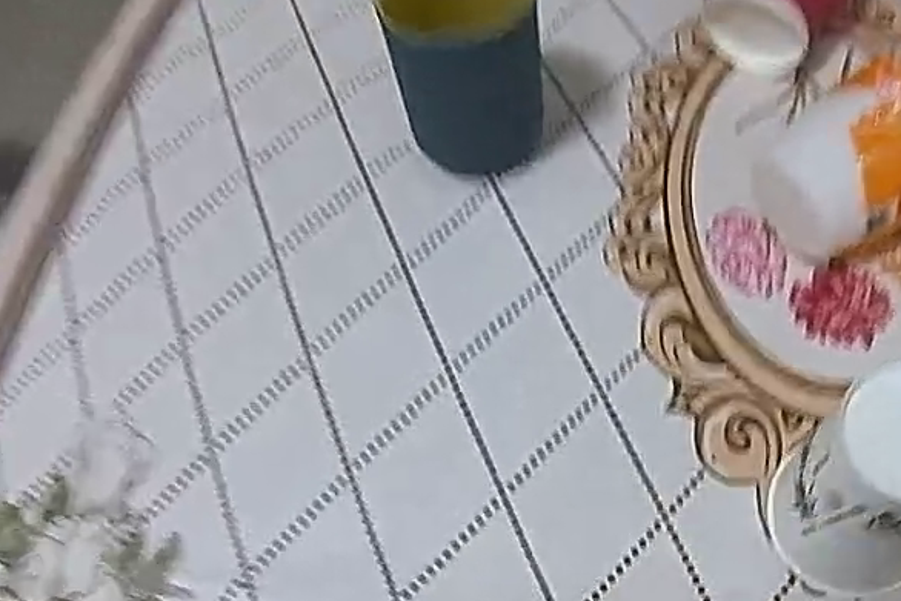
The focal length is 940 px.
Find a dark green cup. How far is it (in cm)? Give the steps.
Position in the image: (458, 11)
Edges: (392, 64), (538, 53)
Size in pixels = sqrt((538 - 392)^2 + (64 - 53)^2) = 146 px
Actual size ≈ 6.5 cm
Depth = focal length * actual size / size in pixels = 940 * 6.5 / 146 = 41.8 cm
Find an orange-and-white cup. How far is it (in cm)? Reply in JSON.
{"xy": [878, 149], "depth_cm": 38.0}
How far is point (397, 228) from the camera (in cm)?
45.9
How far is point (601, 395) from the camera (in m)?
0.415
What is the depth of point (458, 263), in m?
0.448
